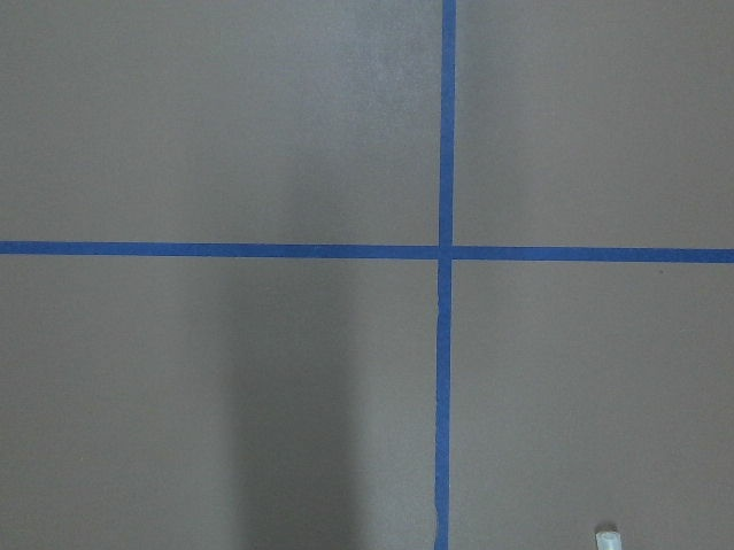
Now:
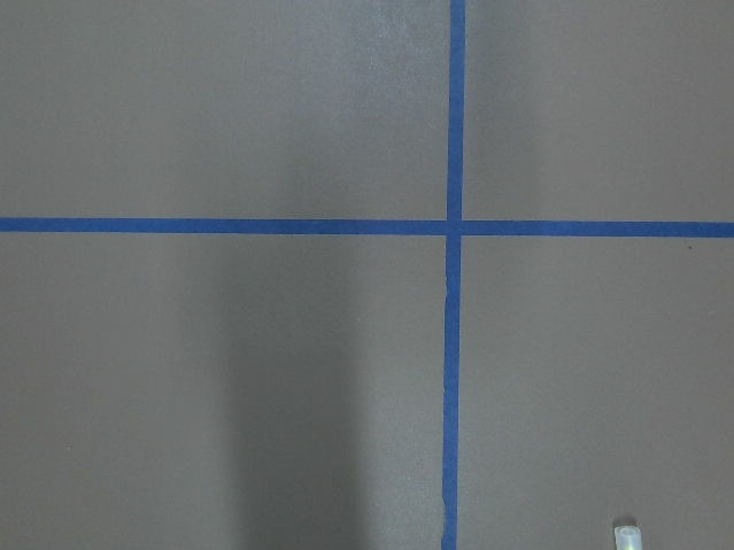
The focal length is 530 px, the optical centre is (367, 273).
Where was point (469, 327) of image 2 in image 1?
[459, 345]
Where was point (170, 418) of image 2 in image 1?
[180, 429]
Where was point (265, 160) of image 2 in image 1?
[273, 190]
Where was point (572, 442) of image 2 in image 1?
[556, 452]
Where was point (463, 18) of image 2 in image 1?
[453, 65]
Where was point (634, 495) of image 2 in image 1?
[614, 503]
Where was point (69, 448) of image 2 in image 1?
[84, 457]
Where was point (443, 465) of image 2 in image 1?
[436, 474]
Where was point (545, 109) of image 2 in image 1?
[527, 146]
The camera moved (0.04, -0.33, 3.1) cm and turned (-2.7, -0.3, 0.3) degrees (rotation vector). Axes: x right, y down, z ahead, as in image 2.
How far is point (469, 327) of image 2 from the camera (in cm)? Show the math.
In image 1: (459, 345)
Lens distortion: small
Corrected for the turn = (459, 345) rotated by (2.7, 0.3, -0.3) degrees = (462, 319)
Parallax in y = 319 - 327 = -8 px, too small to triangulate
Depth by eye ≈ 35.5 cm
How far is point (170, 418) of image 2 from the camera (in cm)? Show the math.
In image 1: (180, 429)
Lens distortion: small
Corrected for the turn = (180, 429) rotated by (2.7, 0.3, -0.3) degrees = (186, 403)
Parallax in x = 186 - 170 = 16 px
Pixels from centre = 186 - 367 = -181 px
Depth = (focal length × move right - pixels from centre × move ahead) / parallax = (530 × 0.04 - (-181) × 3.1) / 16 = (21.2 - (-561.1)) / 16 = 582.3 / 16 = 36.4 cm
